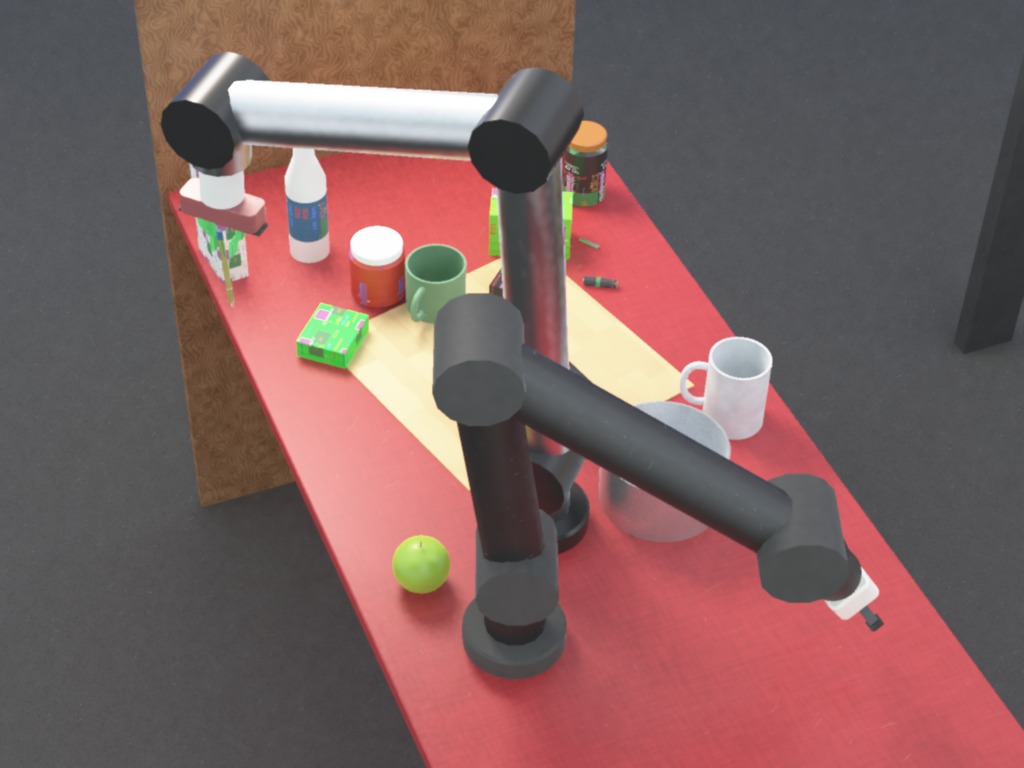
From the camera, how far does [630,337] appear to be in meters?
2.832

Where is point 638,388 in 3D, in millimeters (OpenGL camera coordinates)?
(179, -6, -2755)

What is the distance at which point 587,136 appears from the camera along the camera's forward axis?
2982mm

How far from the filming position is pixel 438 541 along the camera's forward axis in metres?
2.469

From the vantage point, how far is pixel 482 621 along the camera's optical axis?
240.4cm

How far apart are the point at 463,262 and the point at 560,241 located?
617mm

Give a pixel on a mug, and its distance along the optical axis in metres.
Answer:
(433, 280), 2.899 metres

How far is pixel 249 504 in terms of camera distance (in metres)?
3.563

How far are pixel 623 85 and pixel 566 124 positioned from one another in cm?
245.7

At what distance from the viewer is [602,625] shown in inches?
96.38

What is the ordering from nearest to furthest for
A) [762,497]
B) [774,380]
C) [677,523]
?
1. [762,497]
2. [677,523]
3. [774,380]

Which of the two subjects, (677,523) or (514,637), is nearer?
(514,637)

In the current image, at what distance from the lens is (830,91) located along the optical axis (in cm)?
454.1

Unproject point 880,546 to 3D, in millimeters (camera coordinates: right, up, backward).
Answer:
(483, -213, -2554)

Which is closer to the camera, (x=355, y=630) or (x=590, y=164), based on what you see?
(x=590, y=164)

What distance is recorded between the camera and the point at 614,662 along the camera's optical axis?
7.894 ft

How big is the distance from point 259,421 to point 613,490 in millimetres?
1105

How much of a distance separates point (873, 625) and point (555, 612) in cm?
39.0

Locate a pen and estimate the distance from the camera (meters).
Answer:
(225,266), 2.472 meters
